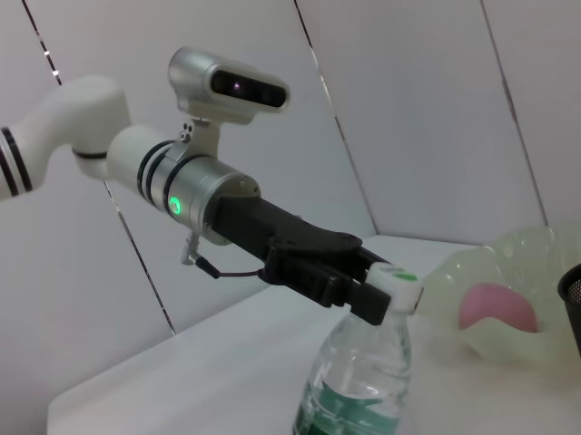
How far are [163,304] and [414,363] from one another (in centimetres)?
49.5

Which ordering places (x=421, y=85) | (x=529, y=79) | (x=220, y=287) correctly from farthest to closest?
(x=220, y=287)
(x=421, y=85)
(x=529, y=79)

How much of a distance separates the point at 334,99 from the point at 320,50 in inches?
3.32

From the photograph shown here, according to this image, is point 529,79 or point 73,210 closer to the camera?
point 529,79

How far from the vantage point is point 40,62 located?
797 mm

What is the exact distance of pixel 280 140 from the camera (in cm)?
94.7

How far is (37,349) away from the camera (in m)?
0.83

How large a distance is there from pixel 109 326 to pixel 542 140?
2.205ft

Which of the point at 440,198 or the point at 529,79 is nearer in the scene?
the point at 529,79

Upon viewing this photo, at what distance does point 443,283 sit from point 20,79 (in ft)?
2.11

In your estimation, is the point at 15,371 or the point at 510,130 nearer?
the point at 510,130

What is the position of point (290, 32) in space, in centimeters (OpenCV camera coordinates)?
(-1.1, -31.5, 92.9)

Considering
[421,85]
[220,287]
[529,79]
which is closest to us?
[529,79]

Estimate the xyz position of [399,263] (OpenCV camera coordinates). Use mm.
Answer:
(155, 67, 824)

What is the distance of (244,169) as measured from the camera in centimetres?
93.2

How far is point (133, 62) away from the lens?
33.36 inches

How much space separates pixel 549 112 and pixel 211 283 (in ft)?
1.91

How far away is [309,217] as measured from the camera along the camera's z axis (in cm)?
98.2

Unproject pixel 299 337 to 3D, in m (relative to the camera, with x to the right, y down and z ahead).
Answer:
(0.003, 0.152, 0.700)

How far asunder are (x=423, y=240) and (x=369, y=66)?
288 millimetres

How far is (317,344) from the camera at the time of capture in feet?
2.16

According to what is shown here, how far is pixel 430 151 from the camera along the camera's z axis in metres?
0.78

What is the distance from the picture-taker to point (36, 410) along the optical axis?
0.83 m
